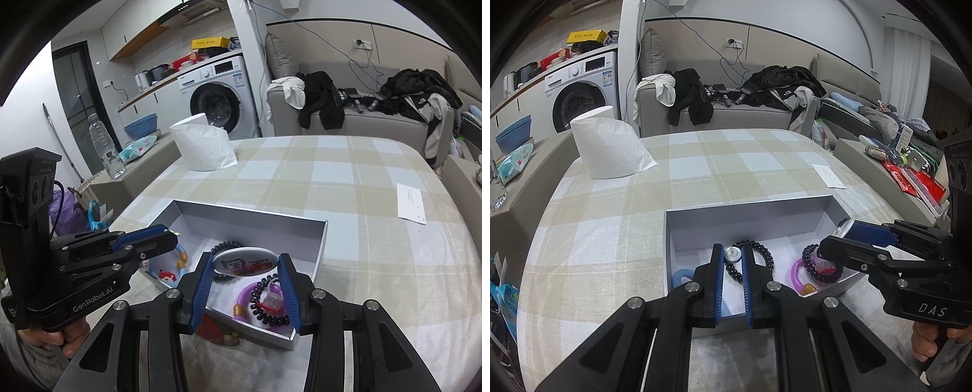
Relative to the camera, the open white box at column 746, row 217 sits at a depth of 18.0cm.
From the white paper slip at column 829, row 177 to the white tissue roll at column 608, row 145 it is 43.2cm.
Weighing the white paper slip at column 829, row 177 against the white tissue roll at column 608, row 145 for camera distance, the nearer is the white tissue roll.
The actual distance between the spot at column 587, row 258 and the spot at column 615, row 295 is close to 6.5cm.
In the real scene, the spot at column 587, row 312 and the open white box at column 746, row 217 are separated by 19.4cm, point to point.
Between the spot at column 776, row 121 and the spot at column 587, row 258, the lens is nearest to the spot at column 587, row 258.
The photo places the spot at column 591, row 178 at a depth of 28.3cm.
